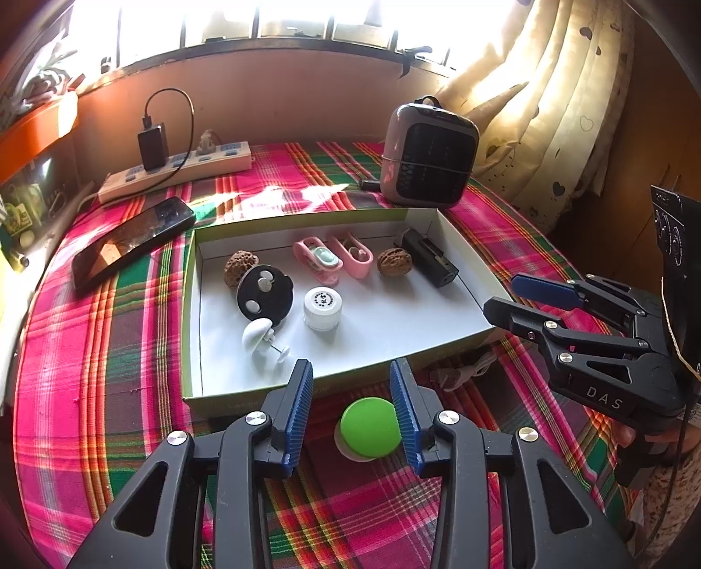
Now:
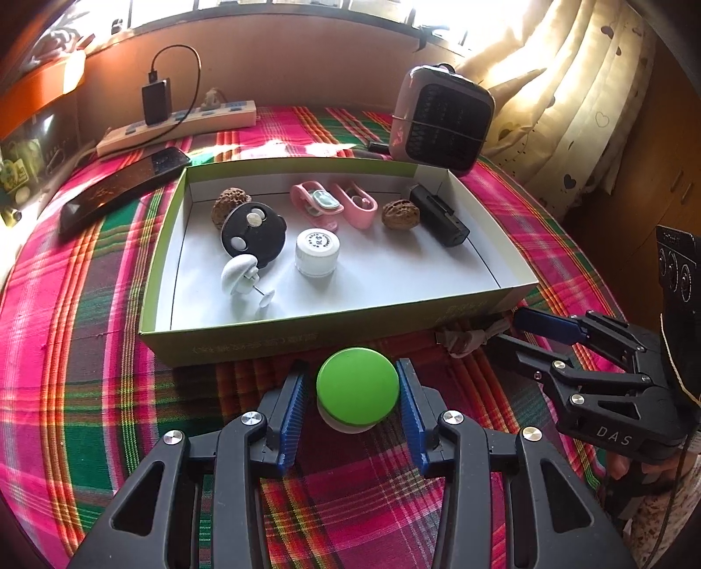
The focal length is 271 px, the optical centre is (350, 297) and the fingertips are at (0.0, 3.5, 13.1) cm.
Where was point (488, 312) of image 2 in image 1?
[477, 346]
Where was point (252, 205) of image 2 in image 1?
[260, 267]
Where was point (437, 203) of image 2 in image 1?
[427, 247]
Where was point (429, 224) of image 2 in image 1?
[421, 267]
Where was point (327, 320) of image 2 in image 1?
[338, 376]
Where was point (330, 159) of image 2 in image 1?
[326, 210]
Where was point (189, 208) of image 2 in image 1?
[200, 266]
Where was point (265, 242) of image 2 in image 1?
[276, 303]
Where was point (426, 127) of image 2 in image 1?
[414, 166]
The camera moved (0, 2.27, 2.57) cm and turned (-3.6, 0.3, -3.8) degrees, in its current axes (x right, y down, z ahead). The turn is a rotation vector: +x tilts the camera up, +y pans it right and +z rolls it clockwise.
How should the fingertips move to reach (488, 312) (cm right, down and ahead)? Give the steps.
Match in image 1: (477, 346)
Lens distortion: too large to triangulate
Depth by eye ≈ 17.1 cm
Right of the camera ≈ 9.6 cm
Down from the camera ≈ 1.0 cm
Offset = (right, down, depth) − fingertips = (9.6, 1.0, 17.1) − (0.0, 3.5, 13.1) = (9.6, -2.5, 4.0) cm
Between the fingers? no
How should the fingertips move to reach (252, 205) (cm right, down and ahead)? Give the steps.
Match in image 1: (260, 267)
Lens distortion: too large to triangulate
Depth by eye ≈ 16.2 cm
Right of the camera ≈ -6.5 cm
Down from the camera ≈ -6.1 cm
Offset = (right, down, depth) − fingertips = (-6.5, -6.1, 16.2) − (0.0, 3.5, 13.1) = (-6.5, -9.6, 3.1) cm
Between the fingers? no
